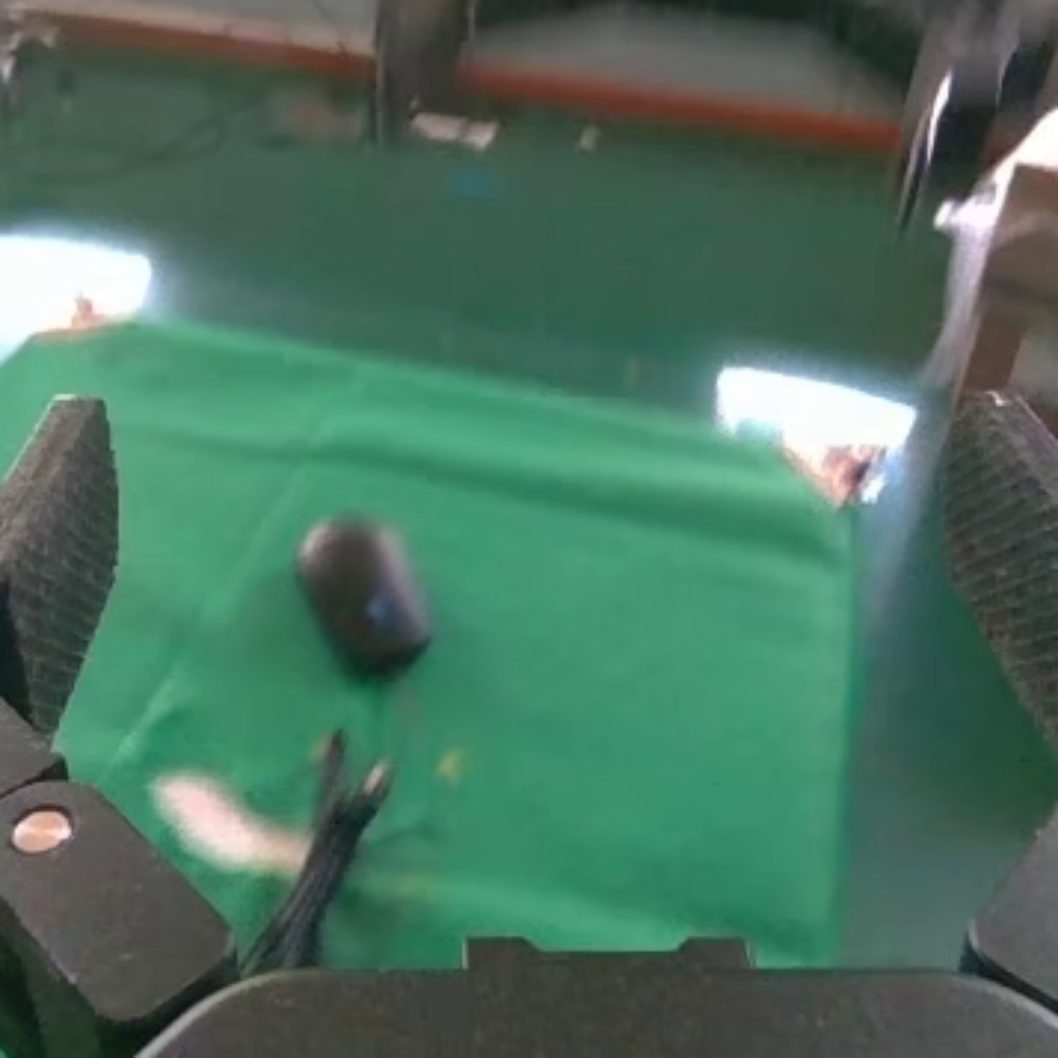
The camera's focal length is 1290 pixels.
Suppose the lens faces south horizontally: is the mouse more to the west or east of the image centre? east
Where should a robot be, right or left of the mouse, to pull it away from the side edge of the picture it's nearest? right
